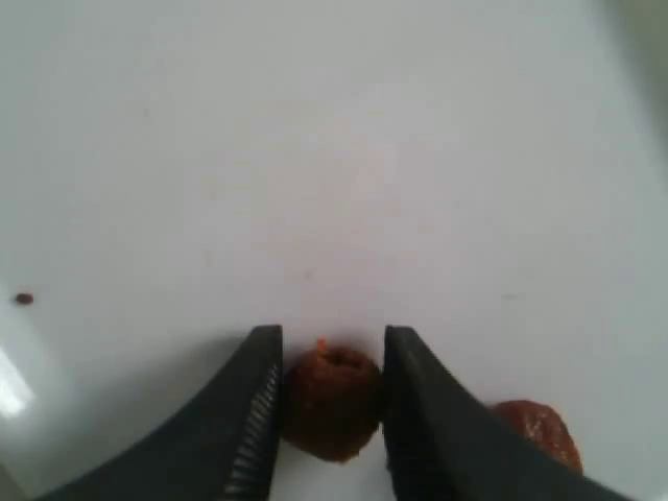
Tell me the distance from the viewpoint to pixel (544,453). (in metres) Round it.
0.07 metres.
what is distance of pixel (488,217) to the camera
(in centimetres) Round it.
13 centimetres.
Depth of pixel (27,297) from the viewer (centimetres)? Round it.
12 centimetres.
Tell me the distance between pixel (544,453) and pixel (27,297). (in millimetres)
114 millimetres.
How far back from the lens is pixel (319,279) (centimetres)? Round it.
13 centimetres.
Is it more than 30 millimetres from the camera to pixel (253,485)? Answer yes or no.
Yes.
